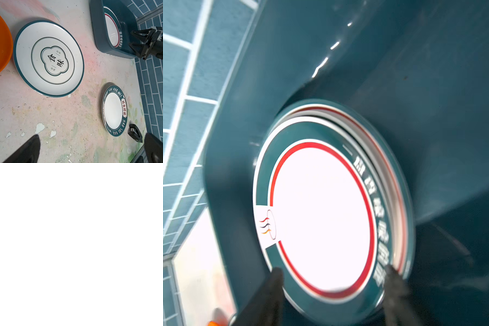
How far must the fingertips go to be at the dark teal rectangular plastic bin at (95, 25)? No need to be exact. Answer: 39 cm
